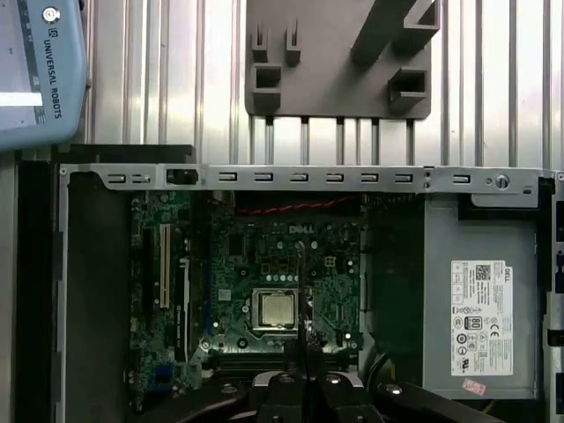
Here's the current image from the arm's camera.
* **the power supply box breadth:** 79 millimeters.
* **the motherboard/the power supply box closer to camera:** The power supply box.
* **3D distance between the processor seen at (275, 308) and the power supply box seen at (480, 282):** 200 millimeters.
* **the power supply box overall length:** 119 millimeters.
